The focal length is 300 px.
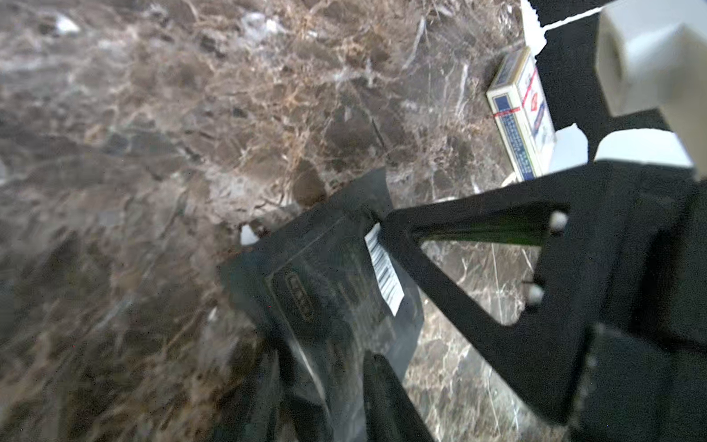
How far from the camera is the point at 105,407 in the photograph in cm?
6.8

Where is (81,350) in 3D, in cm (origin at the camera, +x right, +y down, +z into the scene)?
(-6.3, 2.8, 6.4)

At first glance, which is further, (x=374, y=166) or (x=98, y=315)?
(x=374, y=166)

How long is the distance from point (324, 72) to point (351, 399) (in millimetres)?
116

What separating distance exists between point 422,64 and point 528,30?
0.918ft

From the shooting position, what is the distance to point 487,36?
0.776 ft

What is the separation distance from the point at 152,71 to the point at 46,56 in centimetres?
2.2

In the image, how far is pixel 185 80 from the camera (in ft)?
0.262

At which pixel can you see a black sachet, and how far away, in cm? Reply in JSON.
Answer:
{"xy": [331, 299], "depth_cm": 10.9}

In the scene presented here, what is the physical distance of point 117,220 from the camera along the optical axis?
0.225ft

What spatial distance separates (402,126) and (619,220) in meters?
0.096

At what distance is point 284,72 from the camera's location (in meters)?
0.104

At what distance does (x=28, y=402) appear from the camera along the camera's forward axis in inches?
2.29

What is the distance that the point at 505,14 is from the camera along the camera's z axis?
266 millimetres

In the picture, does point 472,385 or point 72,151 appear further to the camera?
point 472,385

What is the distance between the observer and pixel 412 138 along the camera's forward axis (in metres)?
0.161

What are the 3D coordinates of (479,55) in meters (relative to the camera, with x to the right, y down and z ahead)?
(0.091, -0.115, 0.225)

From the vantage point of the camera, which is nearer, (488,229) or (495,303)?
(488,229)
